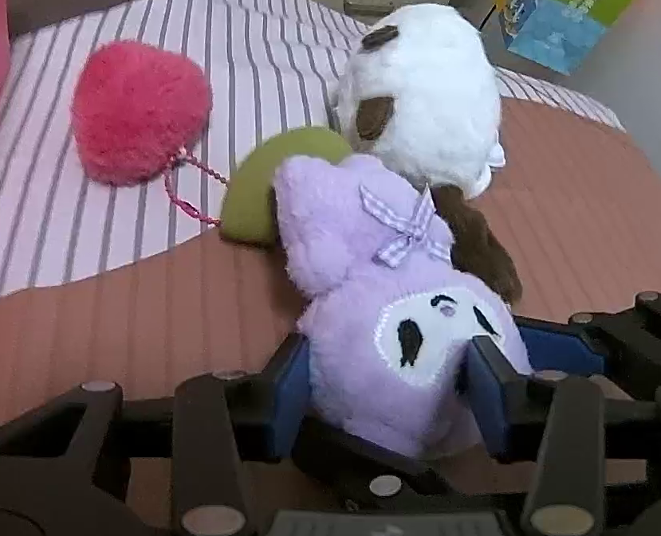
For my depth test, please say which of the surface at (x=166, y=174) and the surface at (x=17, y=257) is the farther object.
=> the surface at (x=166, y=174)
The surface at (x=400, y=453) is how far from the camera?
=> around 13.7 centimetres
The surface at (x=44, y=211) or the surface at (x=456, y=313), farther from camera?
=> the surface at (x=44, y=211)
Can you see whether the surface at (x=26, y=328) or the surface at (x=652, y=121) is farther from the camera?
=> the surface at (x=652, y=121)
Can you estimate how far the surface at (x=166, y=174) is from the surface at (x=26, y=328)?
=> around 9.0 centimetres
